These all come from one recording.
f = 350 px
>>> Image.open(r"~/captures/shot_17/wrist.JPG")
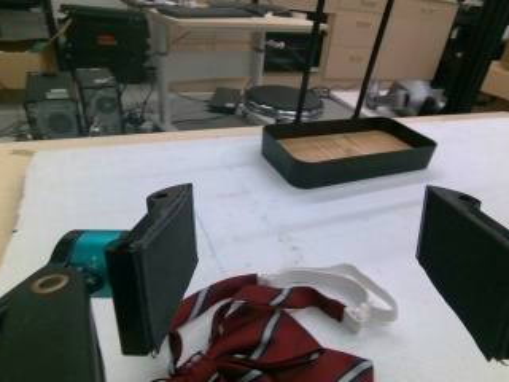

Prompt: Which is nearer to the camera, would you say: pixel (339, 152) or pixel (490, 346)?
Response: pixel (490, 346)

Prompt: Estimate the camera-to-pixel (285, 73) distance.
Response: 289.9 centimeters

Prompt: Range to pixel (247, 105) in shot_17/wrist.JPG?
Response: 132.1 centimeters

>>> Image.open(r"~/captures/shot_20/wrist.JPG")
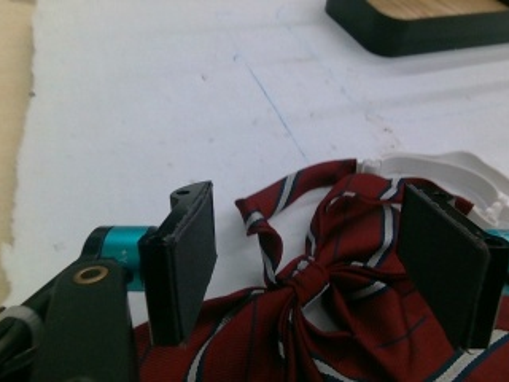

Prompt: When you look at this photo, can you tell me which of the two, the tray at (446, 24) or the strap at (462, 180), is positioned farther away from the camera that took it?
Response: the tray

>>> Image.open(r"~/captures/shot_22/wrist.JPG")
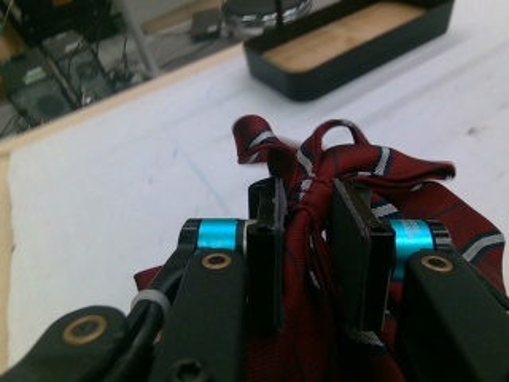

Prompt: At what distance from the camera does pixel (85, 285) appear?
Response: 20.6 centimeters

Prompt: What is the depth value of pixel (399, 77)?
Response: 29.5 centimeters

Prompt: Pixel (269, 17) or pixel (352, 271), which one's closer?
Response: pixel (352, 271)

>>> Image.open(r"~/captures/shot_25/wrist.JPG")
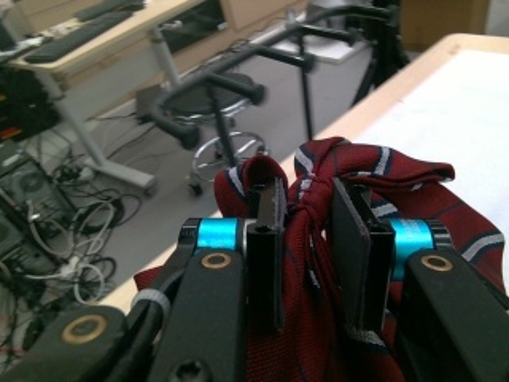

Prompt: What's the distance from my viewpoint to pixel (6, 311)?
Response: 128.8 centimeters

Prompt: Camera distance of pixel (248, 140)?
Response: 170.6 centimeters

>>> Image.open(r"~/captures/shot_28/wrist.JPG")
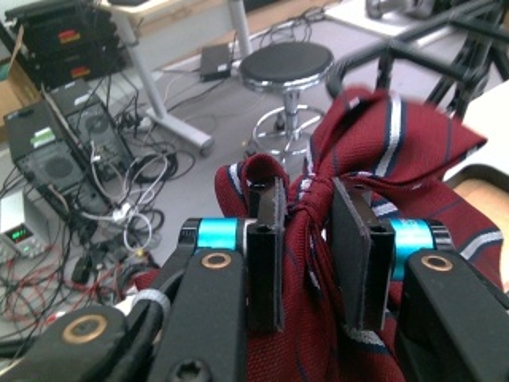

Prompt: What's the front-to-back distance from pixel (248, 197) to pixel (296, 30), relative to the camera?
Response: 241.6 centimeters

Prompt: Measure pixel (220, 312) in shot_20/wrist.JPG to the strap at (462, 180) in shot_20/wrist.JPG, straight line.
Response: 13.9 centimeters

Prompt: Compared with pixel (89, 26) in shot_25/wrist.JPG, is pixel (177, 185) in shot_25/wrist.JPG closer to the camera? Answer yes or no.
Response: no

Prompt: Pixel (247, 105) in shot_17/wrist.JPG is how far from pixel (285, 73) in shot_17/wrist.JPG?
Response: 173.6 centimeters

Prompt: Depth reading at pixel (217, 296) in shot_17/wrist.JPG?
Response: 21.6 centimeters

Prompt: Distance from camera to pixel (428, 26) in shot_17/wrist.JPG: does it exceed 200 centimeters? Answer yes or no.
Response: yes

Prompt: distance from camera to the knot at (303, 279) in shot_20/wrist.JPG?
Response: 12.4 centimeters

